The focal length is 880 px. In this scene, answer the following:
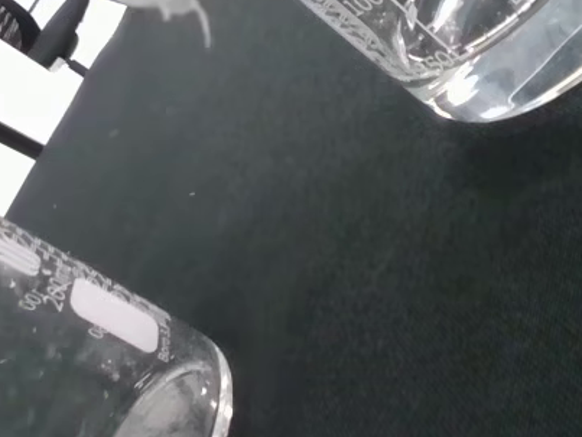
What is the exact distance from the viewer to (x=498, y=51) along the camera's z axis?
0.479ft

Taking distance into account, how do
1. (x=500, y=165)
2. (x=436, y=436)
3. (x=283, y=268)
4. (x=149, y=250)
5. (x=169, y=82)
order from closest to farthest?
(x=436, y=436) → (x=500, y=165) → (x=283, y=268) → (x=149, y=250) → (x=169, y=82)

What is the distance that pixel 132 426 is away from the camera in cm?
17.0

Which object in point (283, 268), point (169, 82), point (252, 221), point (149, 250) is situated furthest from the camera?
point (169, 82)

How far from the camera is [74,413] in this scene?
164mm

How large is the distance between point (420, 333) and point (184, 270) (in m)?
0.114

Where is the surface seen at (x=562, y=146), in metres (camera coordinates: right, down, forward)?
(0.045, -0.012, 0.146)

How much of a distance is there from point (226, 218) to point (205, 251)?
11 mm

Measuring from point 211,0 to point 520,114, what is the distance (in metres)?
0.275

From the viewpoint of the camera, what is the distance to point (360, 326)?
165 mm

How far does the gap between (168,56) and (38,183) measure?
126 mm

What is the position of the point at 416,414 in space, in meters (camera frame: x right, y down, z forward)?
(0.020, 0.031, 0.139)

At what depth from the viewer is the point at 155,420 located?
17.3 cm

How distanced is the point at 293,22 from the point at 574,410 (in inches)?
8.07

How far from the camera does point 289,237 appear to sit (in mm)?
209

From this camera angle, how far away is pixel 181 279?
249 mm

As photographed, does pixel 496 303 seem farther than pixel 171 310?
No

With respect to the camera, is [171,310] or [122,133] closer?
[171,310]

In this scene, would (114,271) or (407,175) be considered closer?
(407,175)

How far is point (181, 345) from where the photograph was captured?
18.5 cm

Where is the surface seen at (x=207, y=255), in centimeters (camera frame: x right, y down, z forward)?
(-2.3, 1.0, 24.3)

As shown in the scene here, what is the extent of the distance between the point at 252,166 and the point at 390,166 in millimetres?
72

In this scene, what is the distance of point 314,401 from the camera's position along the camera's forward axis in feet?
0.537
